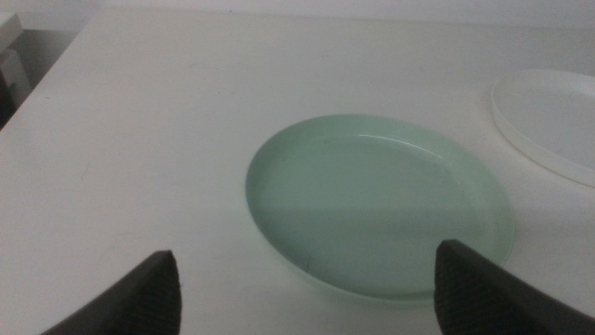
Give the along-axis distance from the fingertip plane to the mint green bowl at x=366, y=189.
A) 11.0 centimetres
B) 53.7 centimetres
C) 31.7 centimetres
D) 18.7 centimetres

D)

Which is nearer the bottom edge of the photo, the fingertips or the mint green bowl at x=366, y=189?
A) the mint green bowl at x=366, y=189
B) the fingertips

B)

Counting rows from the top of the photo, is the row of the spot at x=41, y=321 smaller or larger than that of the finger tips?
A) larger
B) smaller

A)

